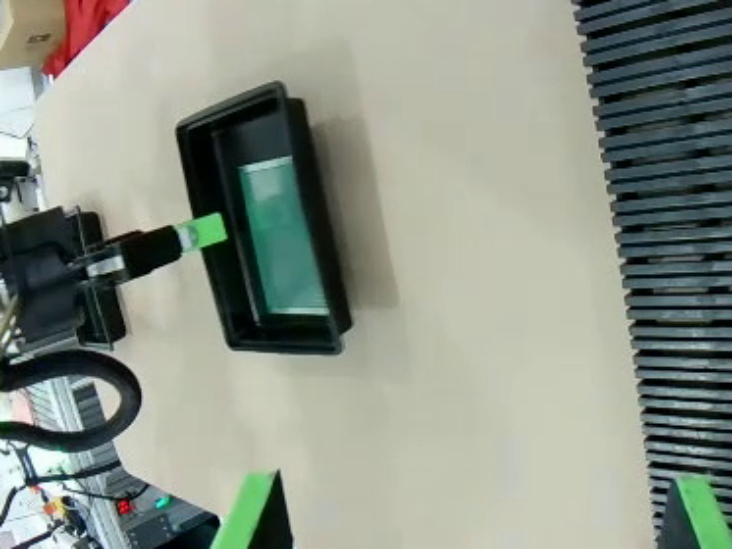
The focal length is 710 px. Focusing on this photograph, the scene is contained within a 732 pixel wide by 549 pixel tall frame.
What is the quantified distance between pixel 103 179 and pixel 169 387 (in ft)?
0.877

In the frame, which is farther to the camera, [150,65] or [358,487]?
[150,65]

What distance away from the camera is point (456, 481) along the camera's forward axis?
48.9cm

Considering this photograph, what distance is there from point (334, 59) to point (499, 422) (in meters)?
0.271

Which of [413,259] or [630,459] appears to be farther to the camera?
[413,259]

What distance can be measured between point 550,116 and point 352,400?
11.49 inches

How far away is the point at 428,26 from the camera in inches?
16.01

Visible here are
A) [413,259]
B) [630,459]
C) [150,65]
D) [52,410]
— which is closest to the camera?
[630,459]

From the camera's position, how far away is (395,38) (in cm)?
42.9

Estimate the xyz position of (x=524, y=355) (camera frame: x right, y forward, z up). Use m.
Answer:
(0.096, 0.415, -0.049)

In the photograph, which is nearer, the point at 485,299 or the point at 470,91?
the point at 470,91

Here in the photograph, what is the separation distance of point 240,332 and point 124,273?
12.6 centimetres

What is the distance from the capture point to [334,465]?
0.601 meters

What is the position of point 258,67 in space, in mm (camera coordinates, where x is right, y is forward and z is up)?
(-89, 541, 164)

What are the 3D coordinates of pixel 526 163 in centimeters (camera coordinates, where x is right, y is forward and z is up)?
(8.8, 38.0, 6.2)

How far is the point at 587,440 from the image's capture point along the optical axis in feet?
1.292

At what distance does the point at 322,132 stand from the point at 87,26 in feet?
8.589

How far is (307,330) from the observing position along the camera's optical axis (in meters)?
0.539

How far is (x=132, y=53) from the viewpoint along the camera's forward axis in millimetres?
701

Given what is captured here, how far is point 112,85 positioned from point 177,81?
0.534ft

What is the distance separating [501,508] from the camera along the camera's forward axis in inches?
18.24

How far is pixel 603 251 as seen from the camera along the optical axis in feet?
1.171

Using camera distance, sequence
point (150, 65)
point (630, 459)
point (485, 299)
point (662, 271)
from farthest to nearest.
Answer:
point (150, 65) → point (485, 299) → point (630, 459) → point (662, 271)
